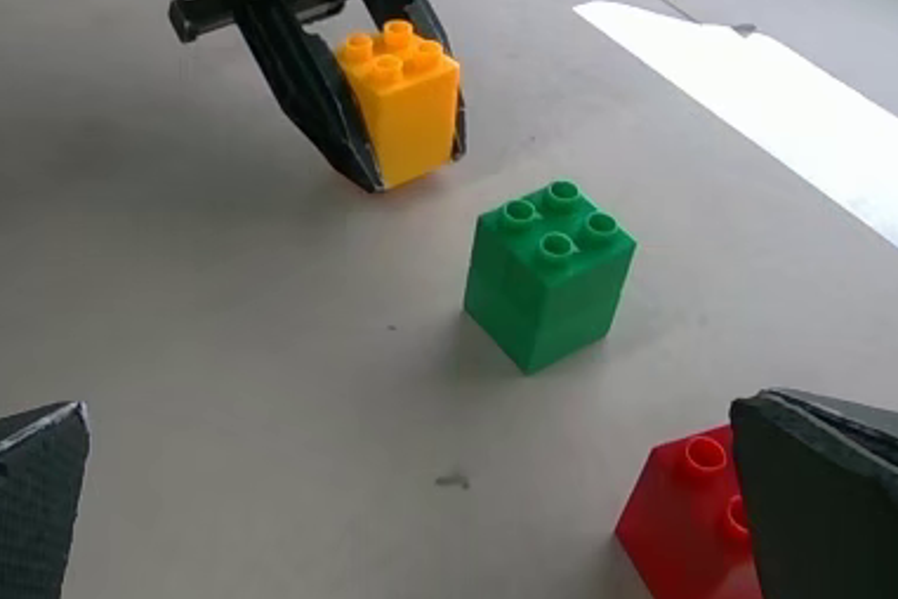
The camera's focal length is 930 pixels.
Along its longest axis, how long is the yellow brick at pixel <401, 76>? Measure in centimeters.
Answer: I'd say 4.7 cm.
